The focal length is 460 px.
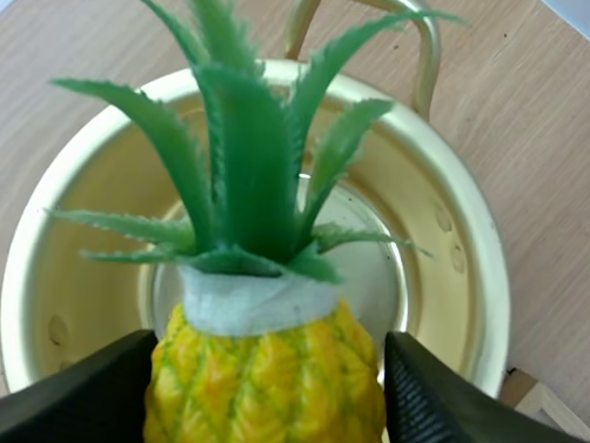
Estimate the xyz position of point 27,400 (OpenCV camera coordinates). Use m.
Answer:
(-0.046, 0.031, 0.081)

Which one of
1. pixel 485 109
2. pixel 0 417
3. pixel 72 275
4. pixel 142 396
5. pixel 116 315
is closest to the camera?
pixel 0 417

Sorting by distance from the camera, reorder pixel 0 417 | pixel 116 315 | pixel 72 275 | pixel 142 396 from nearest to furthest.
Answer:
pixel 0 417, pixel 142 396, pixel 72 275, pixel 116 315

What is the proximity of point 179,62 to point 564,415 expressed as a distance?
23.9 centimetres

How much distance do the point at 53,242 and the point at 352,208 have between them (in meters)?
0.12

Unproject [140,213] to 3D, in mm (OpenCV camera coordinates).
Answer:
(-64, -3, 195)

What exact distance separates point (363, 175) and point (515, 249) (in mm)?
82

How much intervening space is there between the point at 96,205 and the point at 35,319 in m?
0.04

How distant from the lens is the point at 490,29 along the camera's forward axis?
226 mm

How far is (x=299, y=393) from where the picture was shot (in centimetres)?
8.8

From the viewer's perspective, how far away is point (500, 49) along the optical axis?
8.82 inches

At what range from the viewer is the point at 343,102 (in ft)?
0.50

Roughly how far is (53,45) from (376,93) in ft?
0.60

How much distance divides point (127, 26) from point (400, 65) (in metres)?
0.14

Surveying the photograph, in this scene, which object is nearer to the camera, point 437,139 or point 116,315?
point 437,139

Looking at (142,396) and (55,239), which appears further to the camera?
(55,239)

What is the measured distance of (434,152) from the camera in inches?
5.77

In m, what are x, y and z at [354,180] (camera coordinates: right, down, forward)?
(0.028, -0.019, 0.210)

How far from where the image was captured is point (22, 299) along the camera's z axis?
0.15 meters

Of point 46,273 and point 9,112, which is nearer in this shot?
point 46,273

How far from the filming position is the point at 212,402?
89 millimetres

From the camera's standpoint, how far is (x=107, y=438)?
0.10 meters

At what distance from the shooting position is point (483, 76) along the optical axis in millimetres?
223
